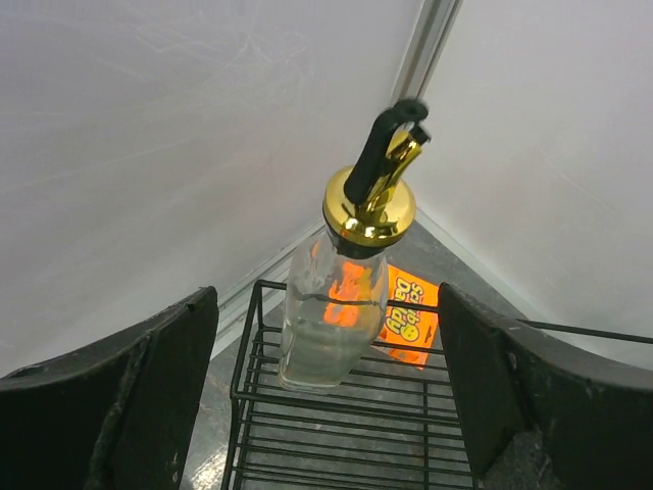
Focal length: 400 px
> What's the z-distance of pixel (422, 283) from the camera?
54.8 centimeters.
> Please tell me the depth of pixel (221, 75) as seen from the camera.
29.8 centimeters.
> Depth of pixel (86, 209) from the viewer?
29.1 centimeters.
> Range to pixel (525, 308)?
60.2 centimeters.
